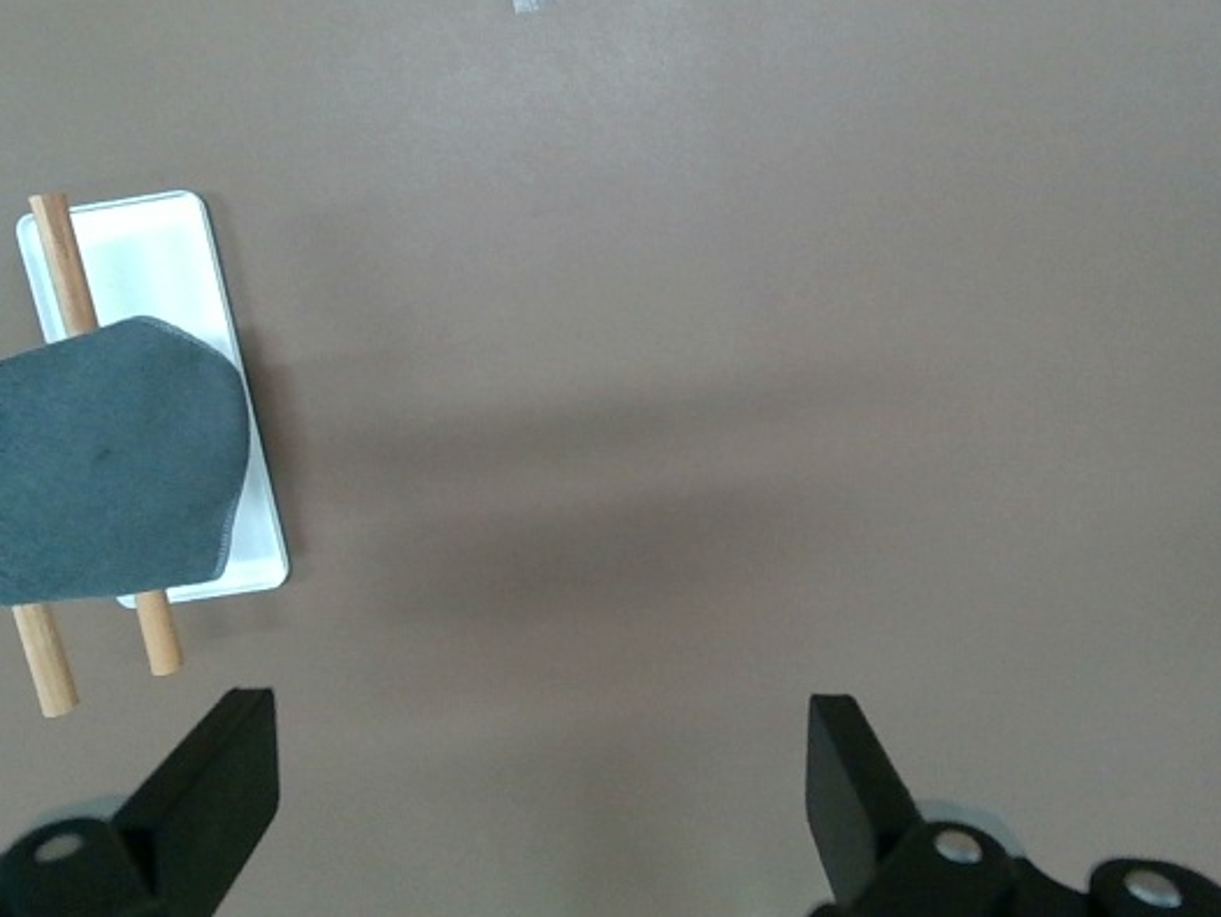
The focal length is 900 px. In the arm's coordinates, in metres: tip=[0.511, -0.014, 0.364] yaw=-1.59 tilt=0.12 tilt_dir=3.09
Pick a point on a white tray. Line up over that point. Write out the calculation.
White tray: at (149, 256)
Where the gripper would land: (588, 342)
Offset right in the image ≈ -0.250 m
Offset up in the image ≈ 0.055 m
Image right, in the arm's axes = (cos(yaw), sin(yaw)) = (cos(-1.59), sin(-1.59)) = (-0.019, -1.000)
Image up, in the arm's axes = (-sin(yaw), cos(yaw)) = (1.000, -0.019)
Move = offset right · image right + offset up · image up = -0.250 · (-0.019, -1.000) + 0.055 · (1.000, -0.019) = (0.060, 0.249) m
Target = tip + move = (0.511, -0.014) + (0.060, 0.249) = (0.571, 0.235) m
Length of the move = √(0.060² + 0.249²) = 0.256 m
Lined up already (within 0.02 m)? 0.256 ≥ 0.02, so no
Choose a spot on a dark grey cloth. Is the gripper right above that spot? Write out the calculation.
Dark grey cloth: at (94, 451)
Where the gripper would land: (588, 342)
Offset right in the image ≈ -0.228 m
Offset up in the image ≈ -0.025 m
Image right, in the arm's axes = (cos(yaw), sin(yaw)) = (cos(-1.59), sin(-1.59)) = (-0.019, -1.000)
Image up, in the arm's axes = (-sin(yaw), cos(yaw)) = (1.000, -0.019)
Move = offset right · image right + offset up · image up = -0.228 · (-0.019, -1.000) + (-0.025) · (1.000, -0.019) = (-0.021, 0.228) m
Target = tip + move = (0.511, -0.014) + (-0.021, 0.228) = (0.490, 0.214) m
Length of the move = √((-0.021)² + 0.228²) = 0.229 m
Lined up (within 0.02 m)? 0.229 ≥ 0.02, so no
